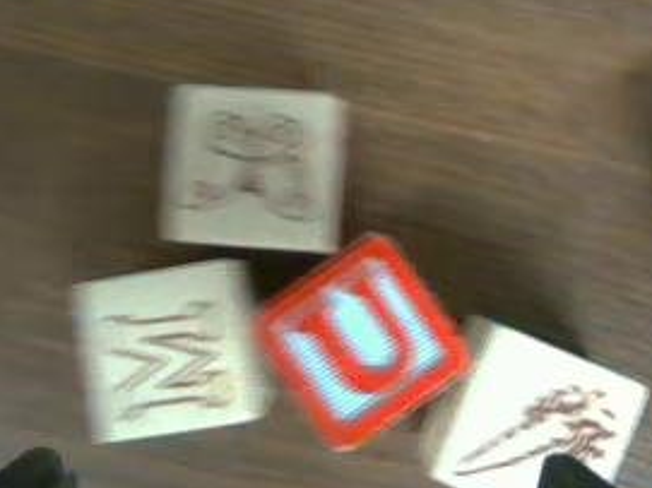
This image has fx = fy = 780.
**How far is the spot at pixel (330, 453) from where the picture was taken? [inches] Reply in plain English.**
Its depth is about 6.9 inches.

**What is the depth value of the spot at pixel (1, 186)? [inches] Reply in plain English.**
Approximately 7.0 inches.

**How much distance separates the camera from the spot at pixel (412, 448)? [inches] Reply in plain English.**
The depth is 6.9 inches.

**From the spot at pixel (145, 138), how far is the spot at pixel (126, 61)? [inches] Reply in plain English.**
I'd say 0.7 inches.

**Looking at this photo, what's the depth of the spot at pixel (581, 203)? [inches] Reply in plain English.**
It's about 6.9 inches away.

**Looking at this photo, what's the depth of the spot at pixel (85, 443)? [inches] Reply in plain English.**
Close to 7.0 inches.

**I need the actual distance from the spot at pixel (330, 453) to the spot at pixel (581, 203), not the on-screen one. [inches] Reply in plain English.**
3.1 inches

